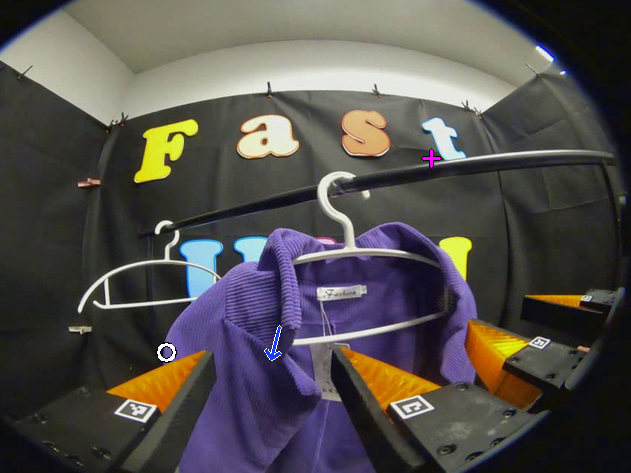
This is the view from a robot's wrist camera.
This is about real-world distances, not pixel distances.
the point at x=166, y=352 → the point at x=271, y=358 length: 107 mm
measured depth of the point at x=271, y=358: 177 mm
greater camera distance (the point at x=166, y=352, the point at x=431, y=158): the point at x=431, y=158
